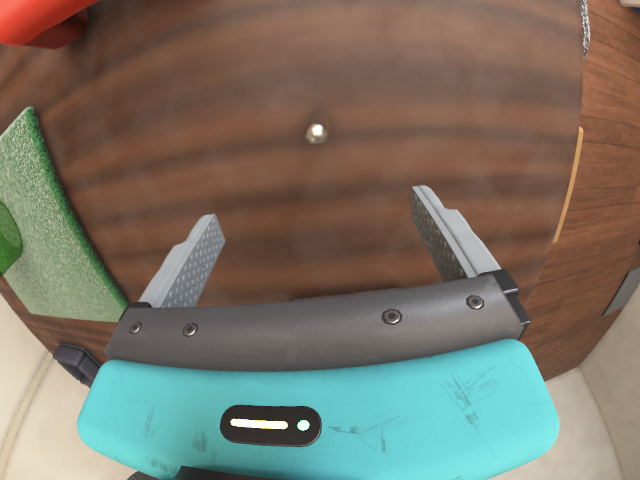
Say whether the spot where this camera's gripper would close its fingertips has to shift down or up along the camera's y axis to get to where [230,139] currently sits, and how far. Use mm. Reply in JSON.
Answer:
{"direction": "up", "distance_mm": 55}

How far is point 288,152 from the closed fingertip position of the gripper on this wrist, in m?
0.055

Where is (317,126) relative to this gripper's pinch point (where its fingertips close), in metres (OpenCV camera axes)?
(0.003, -0.038, -0.032)

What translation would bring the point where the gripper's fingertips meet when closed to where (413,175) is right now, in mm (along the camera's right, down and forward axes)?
(72, -32, 35)

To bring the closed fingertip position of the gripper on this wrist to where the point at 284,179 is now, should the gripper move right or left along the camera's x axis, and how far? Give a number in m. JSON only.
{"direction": "left", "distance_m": 0.021}

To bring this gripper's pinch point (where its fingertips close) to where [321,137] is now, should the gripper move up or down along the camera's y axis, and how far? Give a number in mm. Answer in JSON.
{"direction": "up", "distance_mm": 33}

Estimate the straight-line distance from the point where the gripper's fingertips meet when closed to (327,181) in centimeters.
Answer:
4.9

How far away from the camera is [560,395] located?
6.978 ft

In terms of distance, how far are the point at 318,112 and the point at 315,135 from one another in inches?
1.56

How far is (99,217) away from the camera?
208 millimetres

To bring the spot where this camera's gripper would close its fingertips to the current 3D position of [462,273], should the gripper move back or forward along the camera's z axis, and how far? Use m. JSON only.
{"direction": "back", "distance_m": 0.067}

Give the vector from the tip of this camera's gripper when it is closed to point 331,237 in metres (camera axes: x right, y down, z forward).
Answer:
(0.013, 0.012, 0.066)

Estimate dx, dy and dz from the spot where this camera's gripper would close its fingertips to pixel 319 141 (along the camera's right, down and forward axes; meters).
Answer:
(0.004, -0.032, -0.029)

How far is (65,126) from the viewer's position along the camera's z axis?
15.4 cm

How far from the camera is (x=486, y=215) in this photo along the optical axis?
0.667ft

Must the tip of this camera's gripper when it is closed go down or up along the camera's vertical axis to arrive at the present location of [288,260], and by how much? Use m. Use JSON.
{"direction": "down", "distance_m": 0.032}

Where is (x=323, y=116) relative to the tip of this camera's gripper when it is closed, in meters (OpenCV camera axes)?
(0.006, -0.055, -0.009)

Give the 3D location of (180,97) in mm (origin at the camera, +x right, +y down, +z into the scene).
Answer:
(-96, -98, 154)
